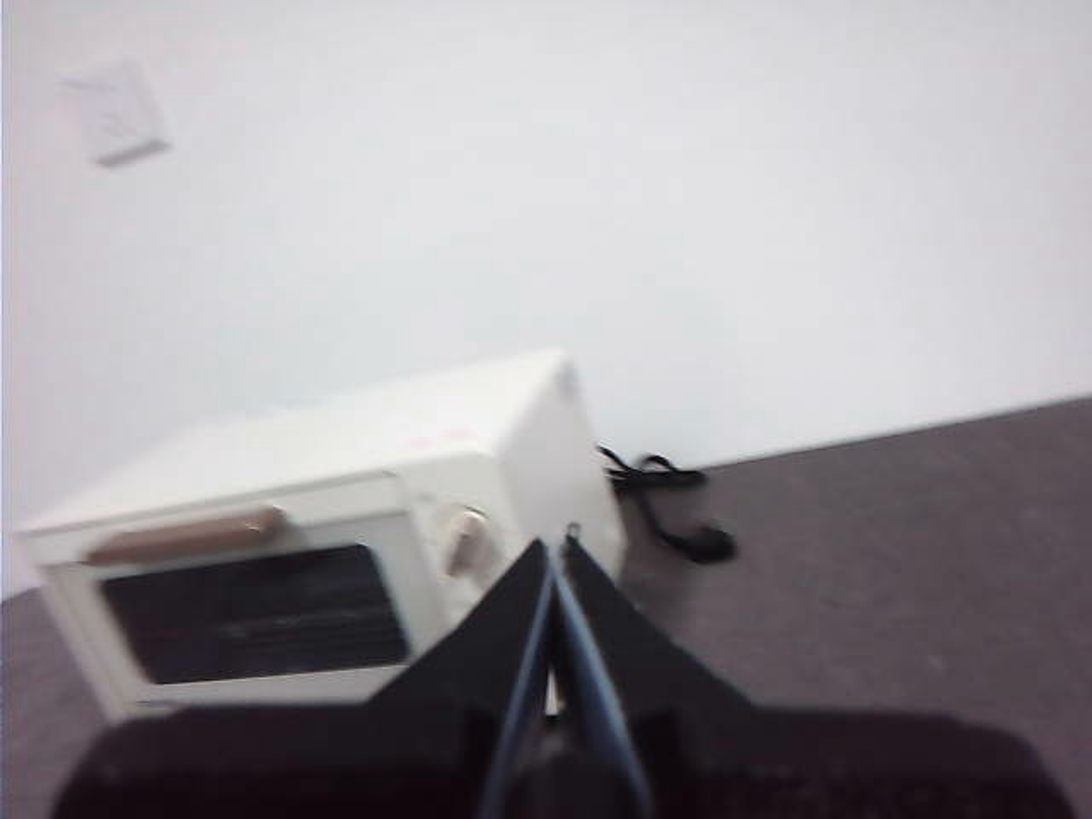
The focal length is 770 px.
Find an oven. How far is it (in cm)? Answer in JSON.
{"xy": [306, 546], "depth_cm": 47.9}
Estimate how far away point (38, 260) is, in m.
0.880
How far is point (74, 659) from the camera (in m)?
0.803
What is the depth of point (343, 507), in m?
0.460
